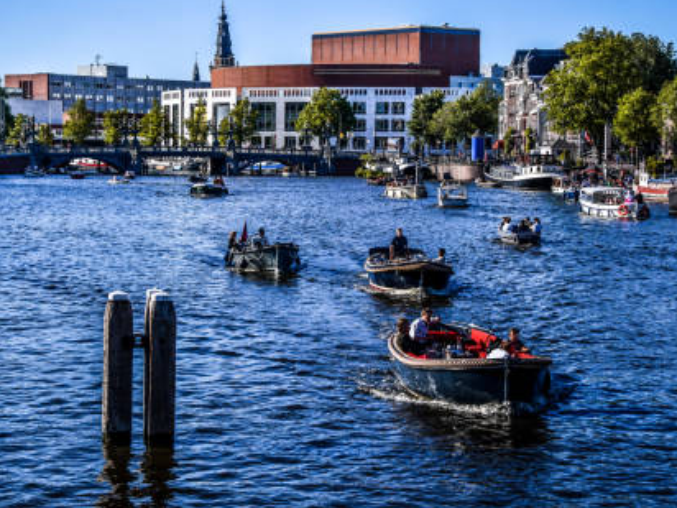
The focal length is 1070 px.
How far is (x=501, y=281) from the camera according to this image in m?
56.9

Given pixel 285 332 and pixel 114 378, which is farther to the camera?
pixel 285 332

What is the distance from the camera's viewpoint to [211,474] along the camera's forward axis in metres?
24.4

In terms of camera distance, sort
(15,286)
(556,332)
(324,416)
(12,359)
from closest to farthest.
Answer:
1. (324,416)
2. (12,359)
3. (556,332)
4. (15,286)

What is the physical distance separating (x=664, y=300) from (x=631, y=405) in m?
21.4

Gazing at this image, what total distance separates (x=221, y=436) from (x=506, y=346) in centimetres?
799

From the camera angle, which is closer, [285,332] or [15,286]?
[285,332]

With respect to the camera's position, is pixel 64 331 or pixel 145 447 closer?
pixel 145 447

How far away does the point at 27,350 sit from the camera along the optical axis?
36.9 metres

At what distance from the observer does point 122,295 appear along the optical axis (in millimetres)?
22396

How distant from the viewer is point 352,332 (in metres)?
41.2

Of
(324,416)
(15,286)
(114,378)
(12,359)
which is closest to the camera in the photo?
(114,378)

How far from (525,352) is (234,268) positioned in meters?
32.5

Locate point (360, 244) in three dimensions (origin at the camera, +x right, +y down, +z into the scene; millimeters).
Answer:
(1596, -713, 77413)

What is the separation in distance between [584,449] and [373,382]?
26.3ft

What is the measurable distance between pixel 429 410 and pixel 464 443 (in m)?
2.79

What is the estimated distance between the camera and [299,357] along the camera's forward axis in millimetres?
36678

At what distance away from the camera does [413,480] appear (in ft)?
79.3

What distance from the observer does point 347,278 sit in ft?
188

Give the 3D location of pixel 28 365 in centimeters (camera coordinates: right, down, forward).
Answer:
(-1004, 362, 3449)

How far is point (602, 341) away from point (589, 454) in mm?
14674

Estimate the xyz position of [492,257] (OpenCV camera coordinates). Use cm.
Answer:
(983, 21, 6895)

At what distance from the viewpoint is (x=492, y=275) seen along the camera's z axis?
59672 mm
